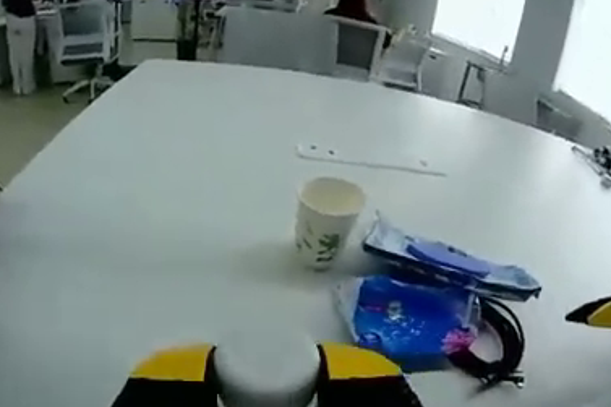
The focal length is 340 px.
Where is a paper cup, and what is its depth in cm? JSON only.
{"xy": [329, 200], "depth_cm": 35.0}
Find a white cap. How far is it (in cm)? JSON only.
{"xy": [264, 370], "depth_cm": 9.0}
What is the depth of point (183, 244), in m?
0.373
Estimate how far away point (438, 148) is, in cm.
71.7
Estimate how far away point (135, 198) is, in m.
0.428
